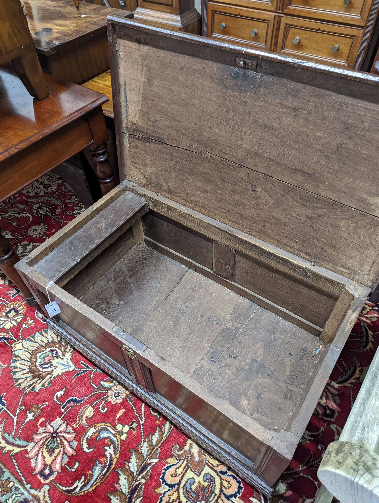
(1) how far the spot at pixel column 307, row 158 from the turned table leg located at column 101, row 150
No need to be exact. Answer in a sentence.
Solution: The distance is about 0.9 metres.
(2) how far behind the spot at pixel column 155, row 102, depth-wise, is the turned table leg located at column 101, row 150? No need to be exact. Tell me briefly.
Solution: By about 0.3 metres.
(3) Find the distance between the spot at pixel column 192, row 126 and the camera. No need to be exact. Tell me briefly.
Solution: Looks like 1.5 metres.
